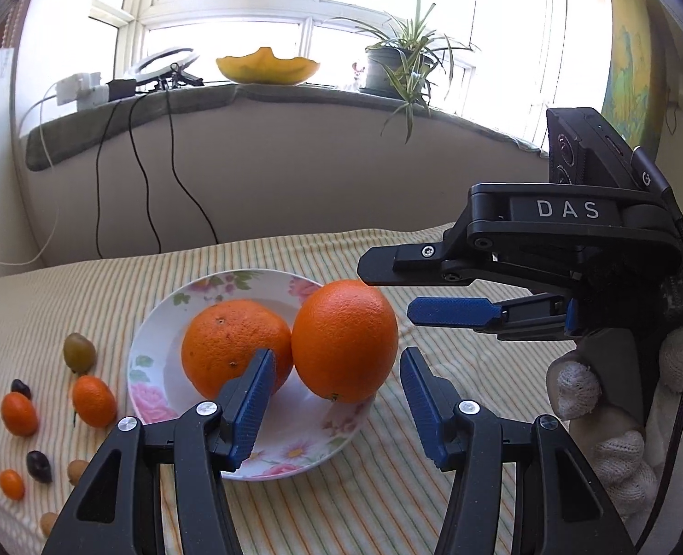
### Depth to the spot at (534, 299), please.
Approx. 0.132 m.

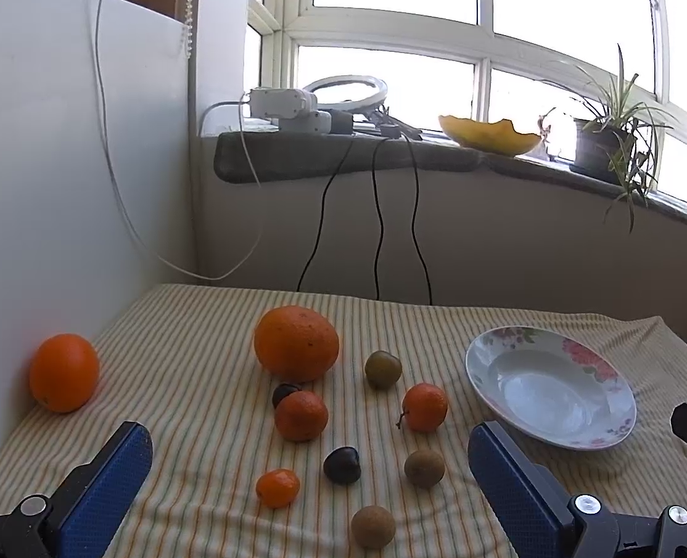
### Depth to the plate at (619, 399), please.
Approx. 0.273 m.

